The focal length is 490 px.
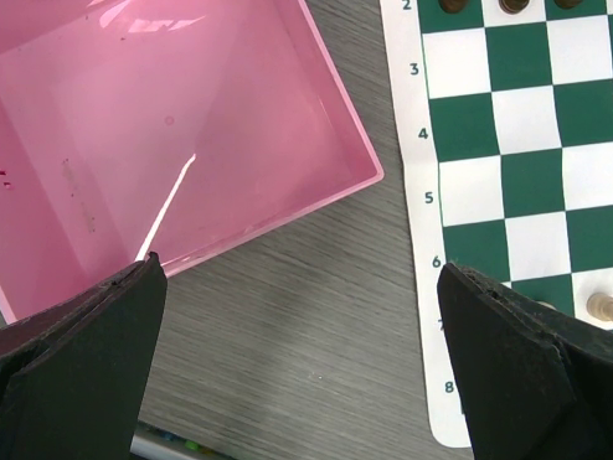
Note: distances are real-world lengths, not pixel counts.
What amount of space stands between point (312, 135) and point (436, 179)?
0.245 ft

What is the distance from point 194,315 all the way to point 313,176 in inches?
4.07

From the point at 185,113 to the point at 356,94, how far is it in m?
0.096

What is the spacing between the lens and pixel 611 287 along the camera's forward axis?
0.283 m

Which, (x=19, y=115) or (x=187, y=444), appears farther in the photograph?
(x=187, y=444)

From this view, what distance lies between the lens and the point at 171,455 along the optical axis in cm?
28.2

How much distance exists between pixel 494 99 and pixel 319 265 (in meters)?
0.138

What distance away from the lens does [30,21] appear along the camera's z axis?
0.245 m

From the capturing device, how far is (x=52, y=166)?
0.266m

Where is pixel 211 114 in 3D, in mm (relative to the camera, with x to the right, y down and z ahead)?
(-52, -64, 268)

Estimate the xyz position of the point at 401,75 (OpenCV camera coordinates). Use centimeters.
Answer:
(5.4, -8.8, 27.1)

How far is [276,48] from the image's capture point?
10.46 inches

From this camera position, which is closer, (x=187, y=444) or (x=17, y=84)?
(x=17, y=84)

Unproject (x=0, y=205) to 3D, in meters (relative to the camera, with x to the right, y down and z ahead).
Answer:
(-0.138, -0.011, 0.220)

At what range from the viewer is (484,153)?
10.84 inches

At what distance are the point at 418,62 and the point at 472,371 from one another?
19.8 cm

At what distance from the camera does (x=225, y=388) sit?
0.923 feet

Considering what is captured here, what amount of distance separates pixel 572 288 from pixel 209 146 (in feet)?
0.738

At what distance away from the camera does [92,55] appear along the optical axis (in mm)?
263

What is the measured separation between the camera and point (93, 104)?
0.265 meters
